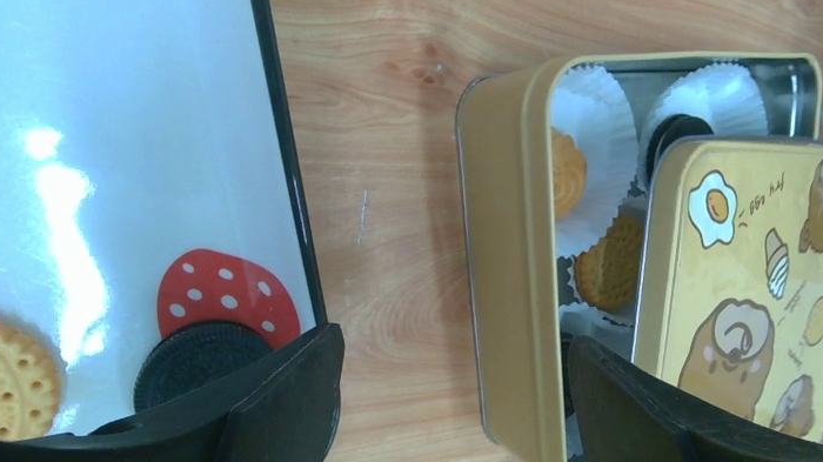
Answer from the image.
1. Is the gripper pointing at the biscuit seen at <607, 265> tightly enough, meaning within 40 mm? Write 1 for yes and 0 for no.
0
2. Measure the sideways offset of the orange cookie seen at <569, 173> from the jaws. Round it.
Right by 5 cm.
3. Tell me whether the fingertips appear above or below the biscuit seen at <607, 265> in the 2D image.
Below.
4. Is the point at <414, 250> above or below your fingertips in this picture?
Above.
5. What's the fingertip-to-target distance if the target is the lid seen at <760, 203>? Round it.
17 cm.
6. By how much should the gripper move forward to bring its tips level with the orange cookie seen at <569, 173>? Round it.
10 cm.
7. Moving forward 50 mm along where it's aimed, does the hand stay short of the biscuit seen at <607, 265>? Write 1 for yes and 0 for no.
1
